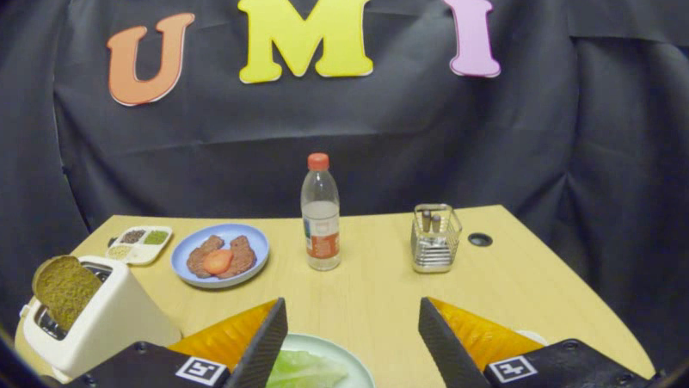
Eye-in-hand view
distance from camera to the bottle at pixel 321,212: 44 centimeters
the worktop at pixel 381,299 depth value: 41 centimeters
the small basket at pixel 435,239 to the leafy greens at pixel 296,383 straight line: 35 centimeters
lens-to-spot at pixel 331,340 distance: 33 centimeters
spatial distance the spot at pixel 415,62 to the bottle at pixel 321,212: 54 centimeters
